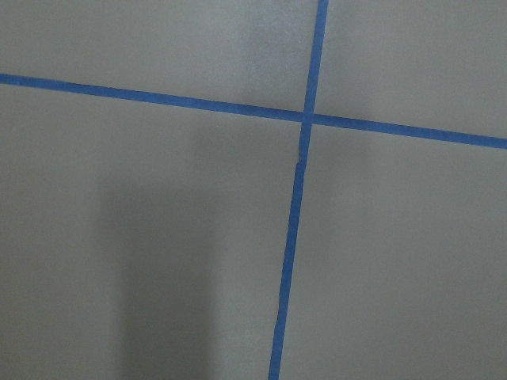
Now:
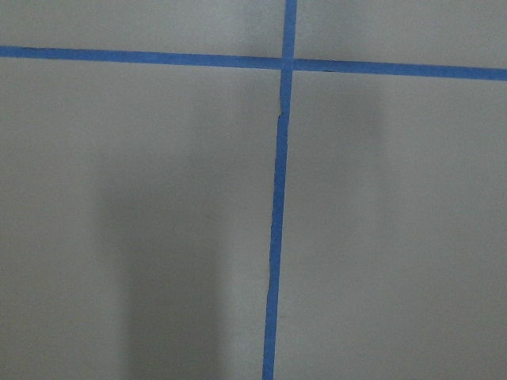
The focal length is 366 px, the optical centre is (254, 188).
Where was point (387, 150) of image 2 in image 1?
[391, 200]
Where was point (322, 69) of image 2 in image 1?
[338, 124]
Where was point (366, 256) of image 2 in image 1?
[367, 295]
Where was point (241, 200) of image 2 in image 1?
[257, 236]
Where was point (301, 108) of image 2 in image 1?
[317, 158]
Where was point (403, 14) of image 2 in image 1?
[412, 83]
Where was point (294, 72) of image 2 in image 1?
[313, 125]
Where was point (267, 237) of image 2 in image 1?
[278, 272]
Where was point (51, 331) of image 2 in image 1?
[67, 348]
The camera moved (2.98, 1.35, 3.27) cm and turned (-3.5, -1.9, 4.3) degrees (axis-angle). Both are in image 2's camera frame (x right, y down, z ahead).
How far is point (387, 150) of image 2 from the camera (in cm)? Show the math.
Same point in image 1: (391, 200)
Lens distortion: small
With the camera's turn undone = (391, 200) rotated by (3.5, 1.9, -4.3) degrees = (405, 167)
Disparity in x = 405 - 387 = 18 px
Pixels from centre = 405 - 254 = 151 px
Depth = (focal length * move right - pixels from centre * move ahead) / disparity = (366 * 2.98 - 151 * 3.27) / 18 = (1090.68 - 493.77) / 18 = 596.91 / 18 = 33.2 cm
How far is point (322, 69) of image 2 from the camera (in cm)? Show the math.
Same point in image 1: (338, 124)
Lens distortion: small
With the camera's turn undone = (338, 124) rotated by (3.5, 1.9, -4.3) degrees = (346, 93)
Disparity in x = 346 - 322 = 24 px
Pixels from centre = 346 - 254 = 92 px
Depth = (focal length * move right - pixels from centre * move ahead) / disparity = (366 * 2.98 - 92 * 3.27) / 24 = (1090.68 - 300.84) / 24 = 789.84 / 24 = 32.9 cm
